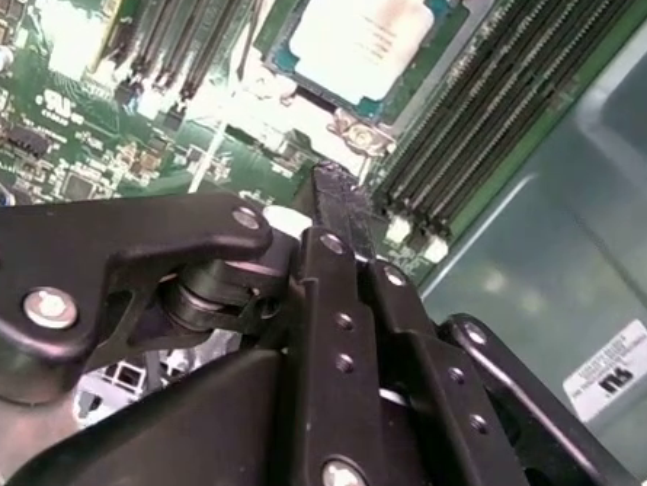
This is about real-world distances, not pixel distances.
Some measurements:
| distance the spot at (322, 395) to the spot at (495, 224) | 19.8 centimetres |
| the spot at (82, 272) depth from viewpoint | 7.7 centimetres |
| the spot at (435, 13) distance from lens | 21.5 centimetres |
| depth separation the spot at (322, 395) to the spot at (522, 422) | 3.3 centimetres |
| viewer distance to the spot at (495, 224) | 25.6 centimetres |
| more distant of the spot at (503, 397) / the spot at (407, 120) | the spot at (407, 120) |
